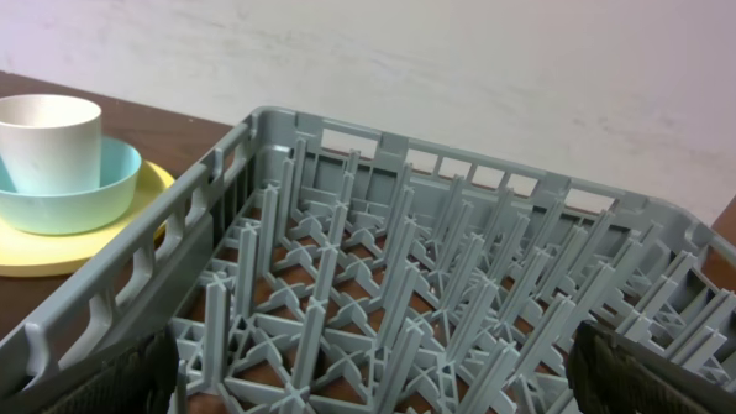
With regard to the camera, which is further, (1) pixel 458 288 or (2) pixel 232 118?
(2) pixel 232 118

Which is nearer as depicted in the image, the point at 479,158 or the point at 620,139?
the point at 479,158

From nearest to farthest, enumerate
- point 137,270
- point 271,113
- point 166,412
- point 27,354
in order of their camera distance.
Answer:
1. point 166,412
2. point 27,354
3. point 137,270
4. point 271,113

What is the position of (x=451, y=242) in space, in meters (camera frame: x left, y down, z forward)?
(-0.080, 0.035, 0.387)

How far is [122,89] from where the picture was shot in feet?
1.962

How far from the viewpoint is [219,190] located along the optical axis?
1.055 ft

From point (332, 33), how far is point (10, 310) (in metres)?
0.453

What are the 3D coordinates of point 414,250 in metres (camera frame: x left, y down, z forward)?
(-0.046, 0.043, 0.399)

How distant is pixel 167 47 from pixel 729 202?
875 millimetres

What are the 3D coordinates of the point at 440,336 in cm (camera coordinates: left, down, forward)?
(-5.8, 10.3, 31.9)

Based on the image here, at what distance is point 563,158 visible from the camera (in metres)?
0.601

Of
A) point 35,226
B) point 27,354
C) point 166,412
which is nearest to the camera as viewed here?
point 166,412

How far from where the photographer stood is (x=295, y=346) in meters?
0.276

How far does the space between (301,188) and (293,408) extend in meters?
0.248

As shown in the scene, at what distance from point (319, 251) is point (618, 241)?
36.1 centimetres

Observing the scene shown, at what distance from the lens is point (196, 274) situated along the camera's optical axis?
0.995ft

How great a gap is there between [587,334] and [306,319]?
0.596 ft

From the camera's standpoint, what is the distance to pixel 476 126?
58.7cm

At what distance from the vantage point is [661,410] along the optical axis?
0.214 feet

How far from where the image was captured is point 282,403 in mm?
237

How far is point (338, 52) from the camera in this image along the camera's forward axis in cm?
55.2

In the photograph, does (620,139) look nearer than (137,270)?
No

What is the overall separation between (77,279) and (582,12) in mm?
592
